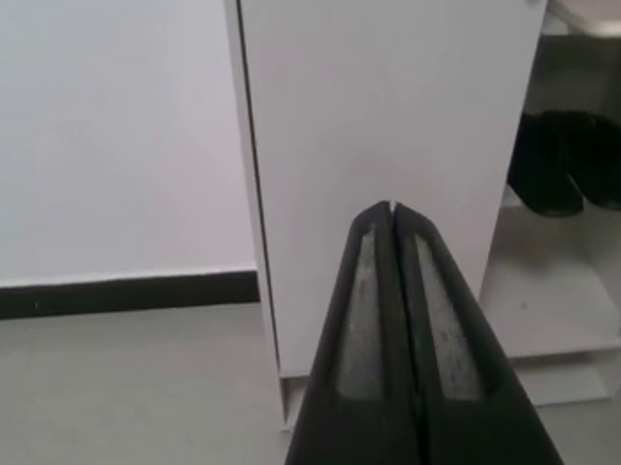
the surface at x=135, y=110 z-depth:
34 in
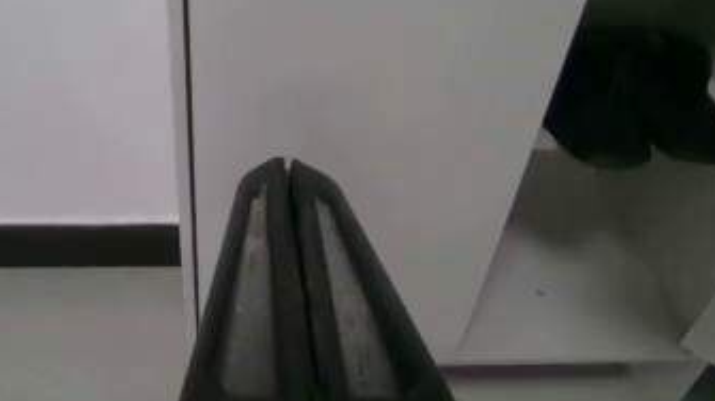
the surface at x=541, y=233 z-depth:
36 in
